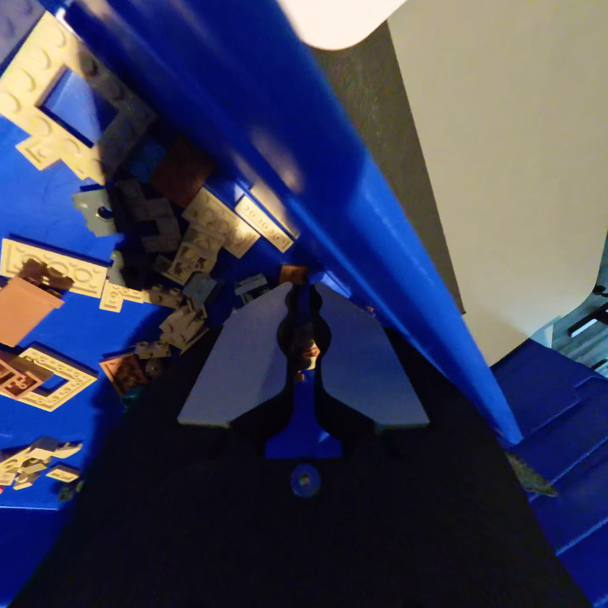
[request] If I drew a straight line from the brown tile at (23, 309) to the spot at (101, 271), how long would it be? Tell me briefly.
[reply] Best guess: 3.2 centimetres.
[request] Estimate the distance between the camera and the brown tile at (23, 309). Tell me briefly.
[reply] Approximately 10.6 centimetres.
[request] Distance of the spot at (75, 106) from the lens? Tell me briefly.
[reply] 8.7 centimetres or so.
